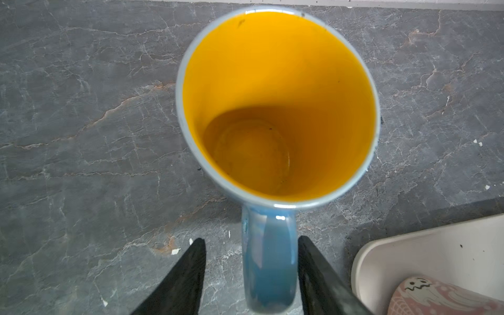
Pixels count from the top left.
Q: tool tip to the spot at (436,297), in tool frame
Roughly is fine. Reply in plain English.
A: Looks like 14 centimetres to the right, 7 centimetres down and 1 centimetre forward.
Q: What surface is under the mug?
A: A dark grey, marble-look surface
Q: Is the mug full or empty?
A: The mug looks empty.
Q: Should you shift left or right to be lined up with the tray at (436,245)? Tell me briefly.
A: Right for the tray at (436,245).
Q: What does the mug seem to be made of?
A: Glazed ceramic
